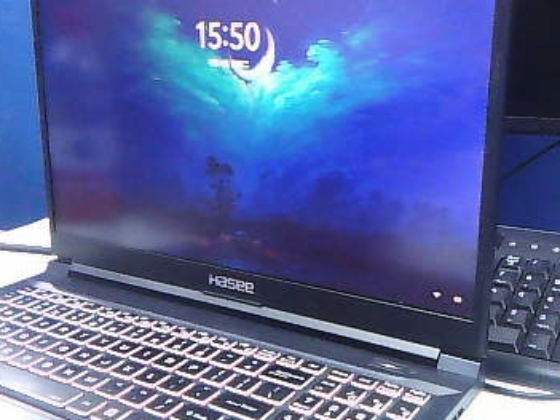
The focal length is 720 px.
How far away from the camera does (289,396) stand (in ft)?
1.278

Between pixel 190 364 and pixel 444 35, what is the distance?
235mm

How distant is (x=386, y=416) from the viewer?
1.204 feet

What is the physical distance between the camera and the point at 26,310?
52.6 centimetres

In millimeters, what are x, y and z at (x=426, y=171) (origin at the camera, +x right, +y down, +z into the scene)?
(82, -22, 399)

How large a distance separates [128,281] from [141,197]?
0.066m

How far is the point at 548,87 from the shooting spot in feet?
1.607

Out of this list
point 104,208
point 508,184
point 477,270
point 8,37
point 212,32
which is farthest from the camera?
point 8,37

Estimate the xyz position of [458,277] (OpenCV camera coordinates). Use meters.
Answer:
(0.100, 0.038, 0.397)

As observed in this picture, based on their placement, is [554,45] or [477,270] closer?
[477,270]

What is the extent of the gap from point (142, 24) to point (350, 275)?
0.219 m

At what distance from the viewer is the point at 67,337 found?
0.478 m

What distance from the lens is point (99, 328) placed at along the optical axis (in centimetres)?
48.9

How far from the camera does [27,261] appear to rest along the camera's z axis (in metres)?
0.664

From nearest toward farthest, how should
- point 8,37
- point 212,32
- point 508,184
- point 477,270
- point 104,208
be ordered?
point 477,270
point 212,32
point 104,208
point 508,184
point 8,37

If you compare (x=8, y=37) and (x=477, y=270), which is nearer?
(x=477, y=270)

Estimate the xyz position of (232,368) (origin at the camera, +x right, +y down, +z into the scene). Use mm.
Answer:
(-28, 92, 424)

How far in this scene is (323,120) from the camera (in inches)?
17.08

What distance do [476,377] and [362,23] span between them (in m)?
0.209

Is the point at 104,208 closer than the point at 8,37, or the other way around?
the point at 104,208

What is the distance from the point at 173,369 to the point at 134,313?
93 millimetres

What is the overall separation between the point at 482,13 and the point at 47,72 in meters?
0.339

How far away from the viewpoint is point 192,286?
0.519 metres
